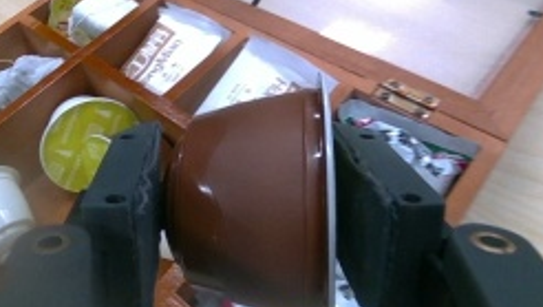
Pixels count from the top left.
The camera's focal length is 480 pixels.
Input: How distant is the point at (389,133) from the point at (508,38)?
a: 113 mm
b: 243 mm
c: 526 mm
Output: a
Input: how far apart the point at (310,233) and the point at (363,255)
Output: 10 mm.
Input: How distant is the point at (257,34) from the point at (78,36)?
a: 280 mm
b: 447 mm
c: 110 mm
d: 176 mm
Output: c
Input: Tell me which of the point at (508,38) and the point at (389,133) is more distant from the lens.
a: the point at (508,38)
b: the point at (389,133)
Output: a
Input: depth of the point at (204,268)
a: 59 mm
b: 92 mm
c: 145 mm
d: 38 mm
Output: b
